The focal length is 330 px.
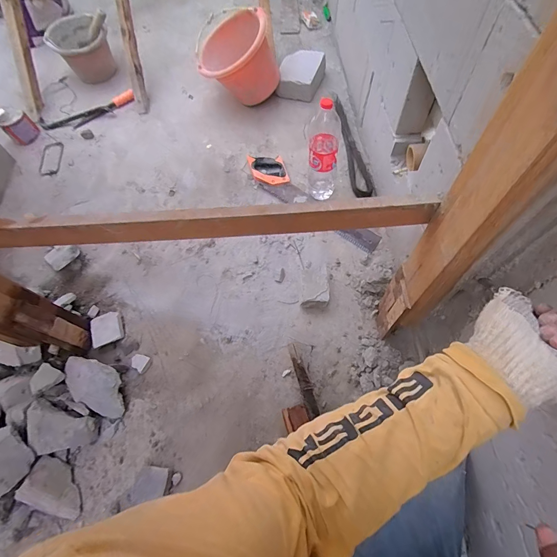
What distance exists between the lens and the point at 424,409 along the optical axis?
11.51 inches

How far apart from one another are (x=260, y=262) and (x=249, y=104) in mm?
601

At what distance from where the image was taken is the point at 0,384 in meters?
0.81

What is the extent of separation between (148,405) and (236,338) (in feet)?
0.87

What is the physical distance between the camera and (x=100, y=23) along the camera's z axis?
3.896 feet

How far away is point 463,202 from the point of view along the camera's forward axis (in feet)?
1.36

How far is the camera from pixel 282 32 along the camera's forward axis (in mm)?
1403

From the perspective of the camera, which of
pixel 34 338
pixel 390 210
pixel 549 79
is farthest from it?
pixel 34 338

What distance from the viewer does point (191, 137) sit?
46.45 inches

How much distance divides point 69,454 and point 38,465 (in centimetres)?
5.5

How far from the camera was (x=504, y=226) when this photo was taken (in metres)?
0.37

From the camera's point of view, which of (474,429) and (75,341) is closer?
(474,429)

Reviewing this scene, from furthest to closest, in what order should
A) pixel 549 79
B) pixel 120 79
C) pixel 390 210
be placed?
pixel 120 79 > pixel 390 210 > pixel 549 79

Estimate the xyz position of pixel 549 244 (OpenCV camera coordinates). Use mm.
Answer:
(323, -41, 381)

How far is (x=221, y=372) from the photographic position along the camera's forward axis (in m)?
0.86

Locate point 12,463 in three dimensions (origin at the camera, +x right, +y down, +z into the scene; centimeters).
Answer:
(-55.7, 38.7, 72.6)

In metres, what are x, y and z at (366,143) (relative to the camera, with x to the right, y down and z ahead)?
(0.300, -0.455, 1.092)

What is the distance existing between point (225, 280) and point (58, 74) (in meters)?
1.11

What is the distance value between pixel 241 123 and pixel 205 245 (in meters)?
0.53

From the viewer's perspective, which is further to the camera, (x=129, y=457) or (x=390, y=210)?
(x=129, y=457)

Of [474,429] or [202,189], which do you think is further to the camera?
[202,189]

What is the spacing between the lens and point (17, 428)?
765mm

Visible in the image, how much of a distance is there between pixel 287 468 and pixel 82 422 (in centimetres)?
66.6
